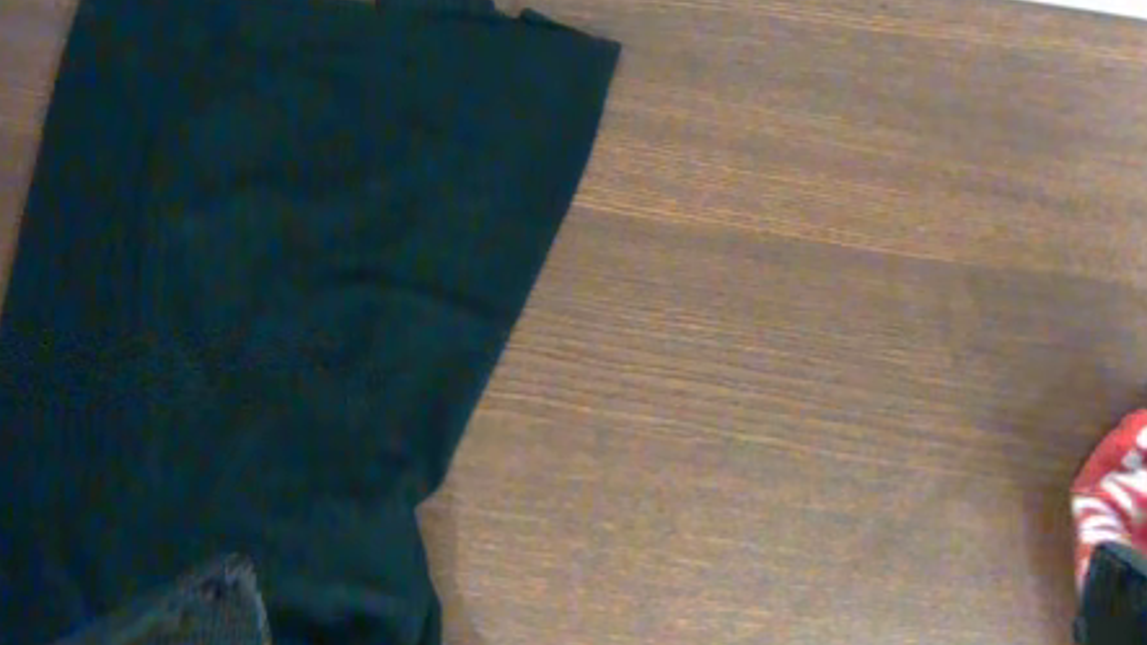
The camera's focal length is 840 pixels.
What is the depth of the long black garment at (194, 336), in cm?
39.0
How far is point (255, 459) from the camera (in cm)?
37.9
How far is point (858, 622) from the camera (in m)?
0.39
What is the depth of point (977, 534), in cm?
40.0
